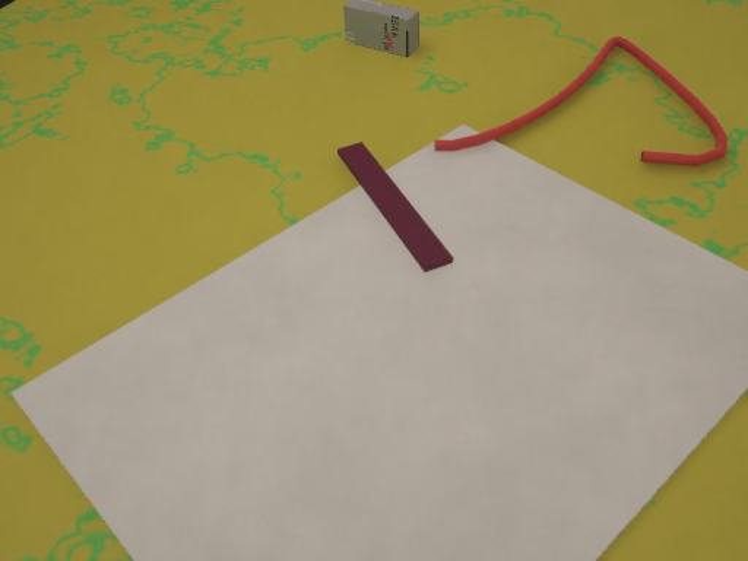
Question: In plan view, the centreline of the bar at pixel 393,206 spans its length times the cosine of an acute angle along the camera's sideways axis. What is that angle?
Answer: 66 degrees

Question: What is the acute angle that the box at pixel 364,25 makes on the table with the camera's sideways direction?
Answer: 30 degrees

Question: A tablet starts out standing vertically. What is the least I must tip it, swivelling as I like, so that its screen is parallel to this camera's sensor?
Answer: 45 degrees

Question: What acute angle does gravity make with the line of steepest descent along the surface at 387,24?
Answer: 1 degree

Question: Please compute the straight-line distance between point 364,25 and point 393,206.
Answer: 195 millimeters

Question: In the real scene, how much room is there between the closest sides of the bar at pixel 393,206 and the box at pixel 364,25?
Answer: 117 millimeters

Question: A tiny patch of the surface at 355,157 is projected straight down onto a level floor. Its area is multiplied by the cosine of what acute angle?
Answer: 1 degree

